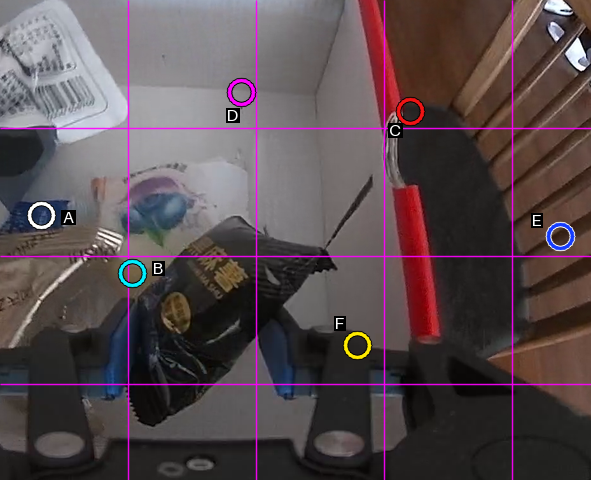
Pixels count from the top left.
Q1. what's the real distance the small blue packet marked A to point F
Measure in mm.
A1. around 178 millimeters

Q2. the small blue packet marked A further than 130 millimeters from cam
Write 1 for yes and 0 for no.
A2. 1

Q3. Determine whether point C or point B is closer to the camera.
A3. point B

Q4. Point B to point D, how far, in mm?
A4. around 137 millimeters

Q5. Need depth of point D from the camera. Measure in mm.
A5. around 273 millimeters

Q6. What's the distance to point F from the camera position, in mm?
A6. around 96 millimeters

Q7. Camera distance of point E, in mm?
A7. around 583 millimeters

